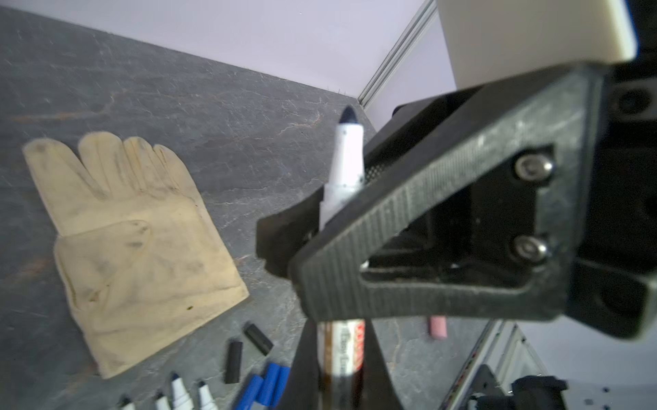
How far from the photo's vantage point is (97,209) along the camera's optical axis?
24.2 cm

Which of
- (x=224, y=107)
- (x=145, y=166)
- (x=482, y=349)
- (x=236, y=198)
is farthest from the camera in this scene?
(x=482, y=349)

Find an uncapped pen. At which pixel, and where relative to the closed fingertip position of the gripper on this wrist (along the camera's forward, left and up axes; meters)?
(344, 166), offset (-0.038, -0.004, 0.059)

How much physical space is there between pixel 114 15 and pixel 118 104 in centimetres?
16.9

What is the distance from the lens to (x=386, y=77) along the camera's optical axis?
763 mm

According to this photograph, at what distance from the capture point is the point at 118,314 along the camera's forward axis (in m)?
0.211

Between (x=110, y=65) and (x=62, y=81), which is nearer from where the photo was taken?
(x=62, y=81)

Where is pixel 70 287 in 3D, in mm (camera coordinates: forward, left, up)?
(203, 232, -71)

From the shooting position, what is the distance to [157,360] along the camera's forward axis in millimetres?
215

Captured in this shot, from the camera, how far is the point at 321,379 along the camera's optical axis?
2.41 inches

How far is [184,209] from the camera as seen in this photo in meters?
0.291

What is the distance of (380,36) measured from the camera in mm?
662

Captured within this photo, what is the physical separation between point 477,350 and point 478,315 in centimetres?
54.0

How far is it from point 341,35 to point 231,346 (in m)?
0.665

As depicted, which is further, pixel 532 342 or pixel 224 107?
pixel 532 342

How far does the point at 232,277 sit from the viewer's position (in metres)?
0.283

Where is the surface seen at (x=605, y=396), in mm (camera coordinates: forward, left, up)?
(266, -315, -211)

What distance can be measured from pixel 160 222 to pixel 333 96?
0.567 m
